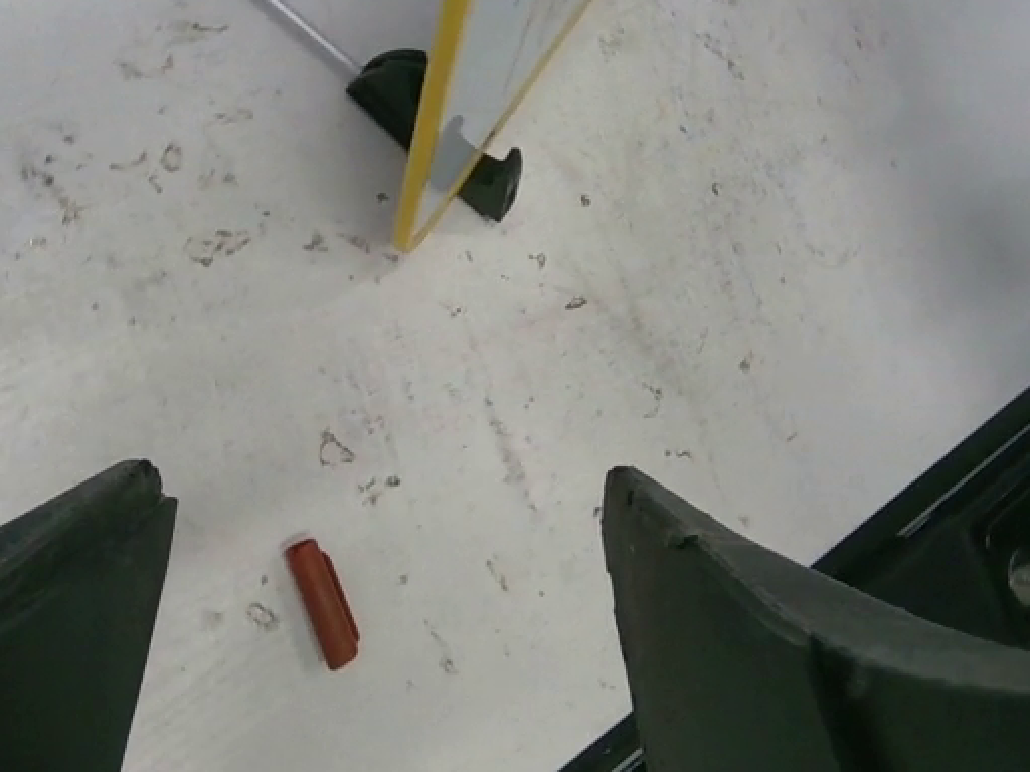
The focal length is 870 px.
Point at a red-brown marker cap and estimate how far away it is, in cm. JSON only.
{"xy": [310, 563], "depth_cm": 28.4}
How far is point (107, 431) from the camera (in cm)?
26.8
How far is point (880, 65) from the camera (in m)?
0.466
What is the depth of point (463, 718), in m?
0.310
